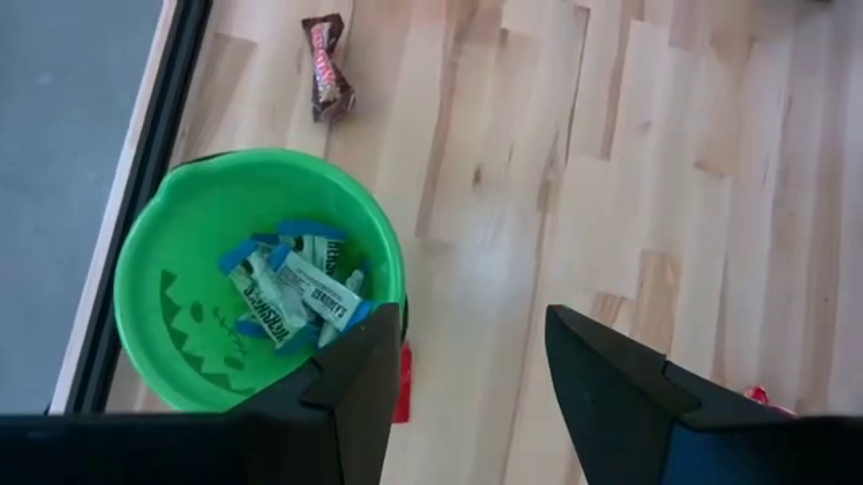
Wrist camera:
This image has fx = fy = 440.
For alignment with the green bucket at [225, 196], the direction of travel is left.
As far as I can tell, the green bucket at [225, 196] is 29.0 cm from the camera.
